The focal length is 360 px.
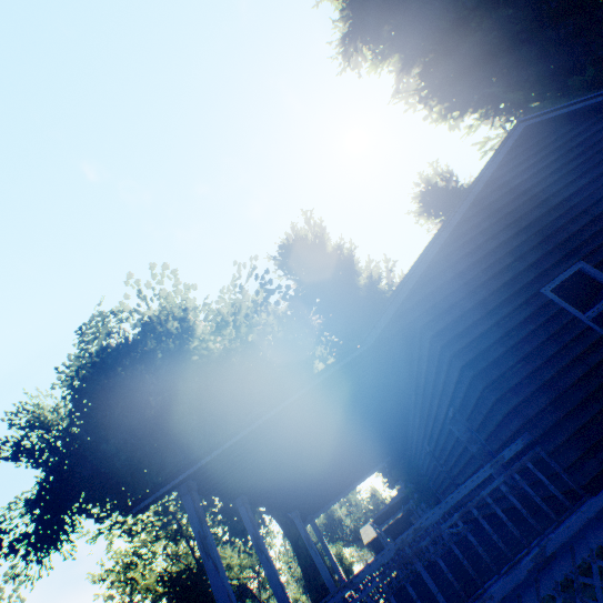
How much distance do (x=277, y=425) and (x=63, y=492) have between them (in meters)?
29.4

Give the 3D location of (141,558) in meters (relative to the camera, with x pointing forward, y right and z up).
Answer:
(44.59, -19.54, -31.32)

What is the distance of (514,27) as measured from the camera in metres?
12.5

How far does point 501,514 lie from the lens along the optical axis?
4919mm

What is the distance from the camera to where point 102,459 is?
23.4 m

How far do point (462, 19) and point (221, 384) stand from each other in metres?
23.4

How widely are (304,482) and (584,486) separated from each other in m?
7.17

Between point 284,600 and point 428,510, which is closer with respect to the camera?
point 284,600

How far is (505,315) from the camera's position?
248 inches

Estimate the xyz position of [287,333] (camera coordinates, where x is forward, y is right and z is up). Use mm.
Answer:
(21595, -863, -1928)

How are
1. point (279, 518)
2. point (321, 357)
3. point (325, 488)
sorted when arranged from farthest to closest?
point (279, 518) > point (321, 357) > point (325, 488)

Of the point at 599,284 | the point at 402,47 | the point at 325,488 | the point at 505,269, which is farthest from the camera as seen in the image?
the point at 402,47

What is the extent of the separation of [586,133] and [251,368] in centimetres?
2039

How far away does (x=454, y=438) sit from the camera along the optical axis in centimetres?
875

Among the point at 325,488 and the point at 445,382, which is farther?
the point at 325,488

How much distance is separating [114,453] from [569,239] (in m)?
27.2

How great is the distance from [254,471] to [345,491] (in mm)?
8909

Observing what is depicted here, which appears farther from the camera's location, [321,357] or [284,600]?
[321,357]

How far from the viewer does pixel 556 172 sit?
7.76 m

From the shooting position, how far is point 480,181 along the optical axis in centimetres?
743

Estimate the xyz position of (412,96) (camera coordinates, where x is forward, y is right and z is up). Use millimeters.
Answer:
(16421, 5243, 9694)

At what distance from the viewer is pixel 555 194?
7444 mm

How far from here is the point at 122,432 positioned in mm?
23117
